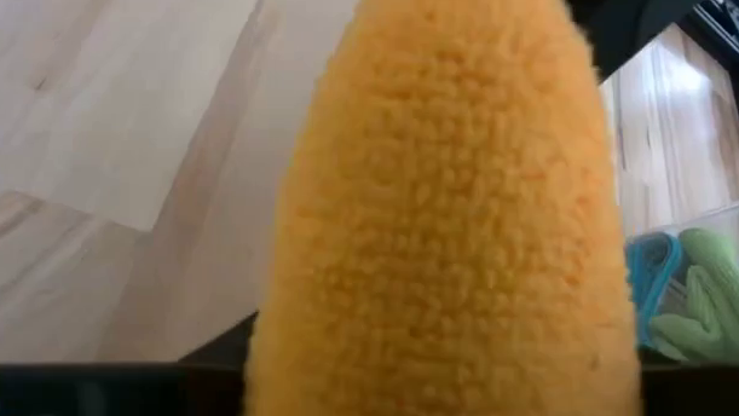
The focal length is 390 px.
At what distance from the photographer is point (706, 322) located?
198mm

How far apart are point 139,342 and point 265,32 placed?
138mm

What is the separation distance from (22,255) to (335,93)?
117mm

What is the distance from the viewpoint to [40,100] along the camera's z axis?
0.129m

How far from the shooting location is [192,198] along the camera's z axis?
0.144 m

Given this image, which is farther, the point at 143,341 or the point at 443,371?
the point at 143,341

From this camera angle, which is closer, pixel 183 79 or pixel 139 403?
pixel 139 403

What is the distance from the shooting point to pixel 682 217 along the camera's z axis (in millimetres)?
329

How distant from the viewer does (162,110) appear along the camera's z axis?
148 millimetres

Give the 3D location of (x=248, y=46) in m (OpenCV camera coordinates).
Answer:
(-0.053, -0.071, 0.173)

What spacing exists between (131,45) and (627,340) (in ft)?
0.586

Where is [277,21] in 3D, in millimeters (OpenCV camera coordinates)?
(-43, -88, 185)

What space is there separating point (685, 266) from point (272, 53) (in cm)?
25.5

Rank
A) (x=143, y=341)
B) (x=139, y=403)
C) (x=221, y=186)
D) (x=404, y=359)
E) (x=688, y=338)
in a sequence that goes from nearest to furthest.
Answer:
1. (x=139, y=403)
2. (x=404, y=359)
3. (x=143, y=341)
4. (x=221, y=186)
5. (x=688, y=338)

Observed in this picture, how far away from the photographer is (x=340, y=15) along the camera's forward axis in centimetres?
20.5

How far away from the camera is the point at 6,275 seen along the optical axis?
113 millimetres

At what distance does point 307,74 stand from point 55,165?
10.6cm

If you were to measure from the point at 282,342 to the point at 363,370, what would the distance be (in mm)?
14

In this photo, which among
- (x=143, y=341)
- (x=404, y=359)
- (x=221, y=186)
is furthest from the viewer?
(x=221, y=186)

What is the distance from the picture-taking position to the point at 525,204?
5.7 cm

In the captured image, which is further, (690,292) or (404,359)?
(690,292)

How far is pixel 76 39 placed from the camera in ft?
0.460

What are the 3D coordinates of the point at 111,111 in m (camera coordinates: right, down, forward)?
(-0.092, -0.034, 0.139)
